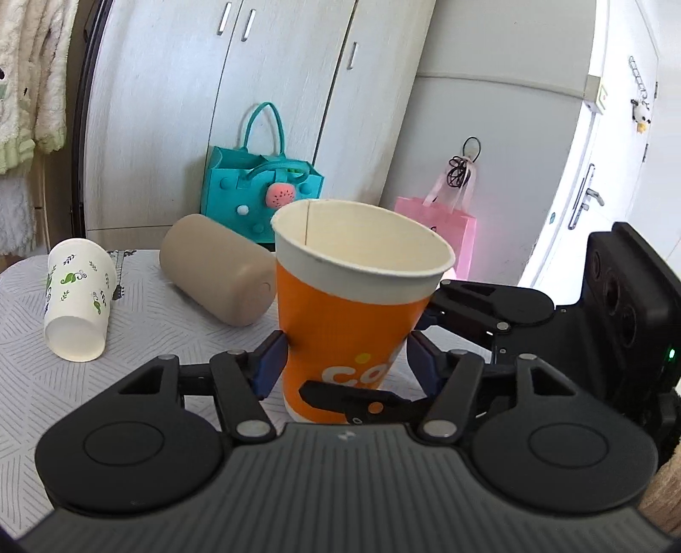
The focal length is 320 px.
Is the orange paper cup at pixel (341,332) more distant from the camera than 8 centimeters? Yes or no? Yes.
The surface at (460,195) is further than the teal bag at pixel (260,182) by how much in cm? Leave out the unit. 21
Where along the depth axis is the white leaf-print cup at pixel (77,306), counting from the camera in cm? Leave out the unit. 16
How far back from the lens is the beige tumbler at pixel (216,272) in cm? Leave out the unit. 25
Camera distance of the surface at (290,227) in cm? Leave out the unit. 16
depth from camera for the surface at (226,235)
(in cm) Leave out the unit. 27
Depth estimate for the surface at (415,50), please. (in cm) Leave out the unit. 98
In three-dimensional space, how far apart are the orange paper cup at pixel (341,332) and the white leaf-print cup at pixel (77,306) in cm? Leave out the unit. 18
